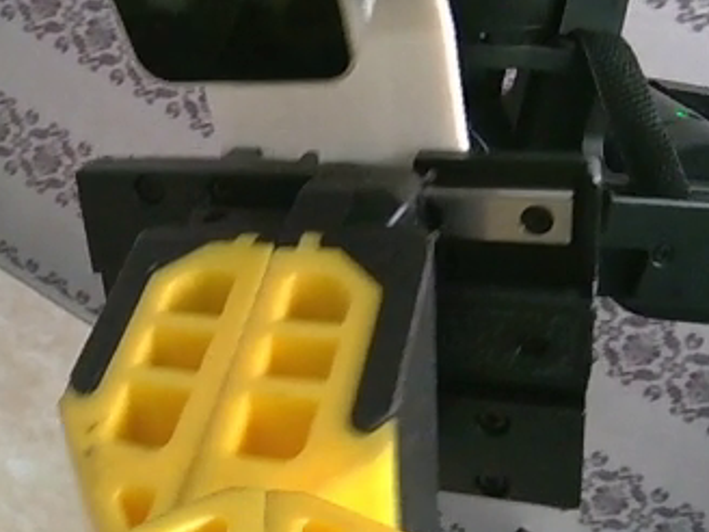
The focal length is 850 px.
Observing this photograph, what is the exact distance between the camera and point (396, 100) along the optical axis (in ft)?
0.544

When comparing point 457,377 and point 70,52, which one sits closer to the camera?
point 457,377

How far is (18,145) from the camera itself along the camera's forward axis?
0.777 metres

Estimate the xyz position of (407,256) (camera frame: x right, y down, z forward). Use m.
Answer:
(0.008, -0.002, 0.136)

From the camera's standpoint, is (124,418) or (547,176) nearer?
(124,418)

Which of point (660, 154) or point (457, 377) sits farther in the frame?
point (660, 154)

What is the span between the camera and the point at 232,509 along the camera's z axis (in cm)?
8.5

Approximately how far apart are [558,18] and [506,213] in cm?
8.8

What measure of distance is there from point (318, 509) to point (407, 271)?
5.4cm

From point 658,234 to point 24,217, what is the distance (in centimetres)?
69.4

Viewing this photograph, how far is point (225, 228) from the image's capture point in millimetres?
150

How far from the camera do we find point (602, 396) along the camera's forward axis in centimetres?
75.6

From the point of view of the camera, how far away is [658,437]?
2.493 feet

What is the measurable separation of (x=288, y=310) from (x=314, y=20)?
0.047 m

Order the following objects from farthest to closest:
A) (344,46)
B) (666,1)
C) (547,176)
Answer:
(666,1) → (547,176) → (344,46)

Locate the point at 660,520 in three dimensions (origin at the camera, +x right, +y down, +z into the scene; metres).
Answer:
(0.264, 0.220, 0.783)

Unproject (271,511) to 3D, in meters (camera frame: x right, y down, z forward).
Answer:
(-0.008, 0.024, 0.085)

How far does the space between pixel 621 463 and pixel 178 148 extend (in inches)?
18.76

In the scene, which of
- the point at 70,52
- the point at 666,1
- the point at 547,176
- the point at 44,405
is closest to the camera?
the point at 547,176

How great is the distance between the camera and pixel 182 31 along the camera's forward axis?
143 millimetres

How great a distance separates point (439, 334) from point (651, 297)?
9.6 centimetres

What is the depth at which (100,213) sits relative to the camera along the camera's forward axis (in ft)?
0.559

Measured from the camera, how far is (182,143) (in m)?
0.751
